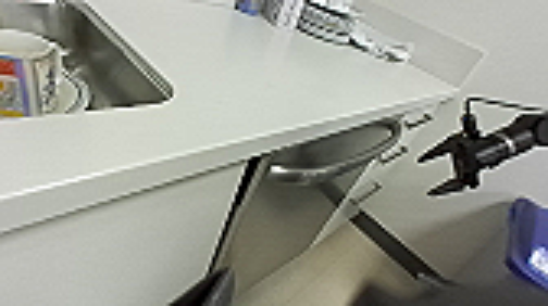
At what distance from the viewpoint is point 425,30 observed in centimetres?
126.1

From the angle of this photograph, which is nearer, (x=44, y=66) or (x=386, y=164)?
(x=44, y=66)

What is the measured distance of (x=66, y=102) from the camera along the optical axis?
0.545 meters

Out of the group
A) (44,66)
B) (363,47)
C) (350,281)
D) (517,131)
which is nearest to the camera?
(44,66)

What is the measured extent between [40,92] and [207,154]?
316 mm

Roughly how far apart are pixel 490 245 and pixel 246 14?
1.318 metres

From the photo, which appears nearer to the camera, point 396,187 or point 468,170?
point 468,170

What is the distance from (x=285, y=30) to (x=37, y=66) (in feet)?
2.496

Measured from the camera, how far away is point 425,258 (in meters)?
1.465

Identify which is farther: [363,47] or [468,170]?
[363,47]

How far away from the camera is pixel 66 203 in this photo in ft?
0.894

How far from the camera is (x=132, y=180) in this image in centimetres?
31.0

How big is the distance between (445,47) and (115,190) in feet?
4.451

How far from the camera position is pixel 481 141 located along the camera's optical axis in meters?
0.610

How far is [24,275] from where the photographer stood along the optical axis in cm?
32.5

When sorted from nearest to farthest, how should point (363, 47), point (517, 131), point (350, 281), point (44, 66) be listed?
point (44, 66), point (517, 131), point (363, 47), point (350, 281)

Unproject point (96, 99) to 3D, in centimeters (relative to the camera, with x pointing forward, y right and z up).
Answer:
(59.9, -35.9, 10.9)

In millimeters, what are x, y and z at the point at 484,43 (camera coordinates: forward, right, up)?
(1143, 810, 423)

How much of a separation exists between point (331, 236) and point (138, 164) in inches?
55.34

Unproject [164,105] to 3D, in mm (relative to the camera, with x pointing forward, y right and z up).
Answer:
(404, -149, 65)

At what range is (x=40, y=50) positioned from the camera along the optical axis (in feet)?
1.588

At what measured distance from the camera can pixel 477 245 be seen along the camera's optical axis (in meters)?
1.301

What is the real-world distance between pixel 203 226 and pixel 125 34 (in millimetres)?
385
